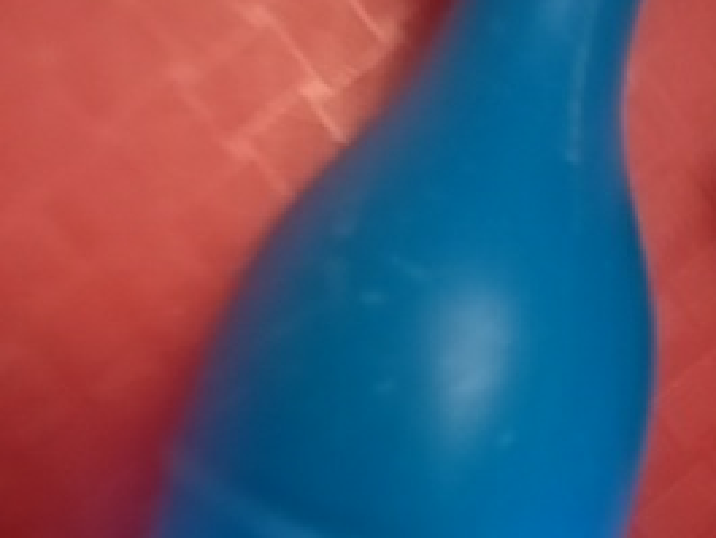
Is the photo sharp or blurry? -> Blurry
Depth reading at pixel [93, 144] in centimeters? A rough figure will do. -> 8 centimeters
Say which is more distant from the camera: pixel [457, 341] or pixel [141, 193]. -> Pixel [141, 193]
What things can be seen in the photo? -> A blue bottle- or pin-shaped object, a red patterned surface
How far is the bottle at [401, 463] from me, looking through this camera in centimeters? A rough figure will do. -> 5 centimeters
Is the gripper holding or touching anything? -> No gripper fingers are visible, so it can't be told whether anything is being held or touched.
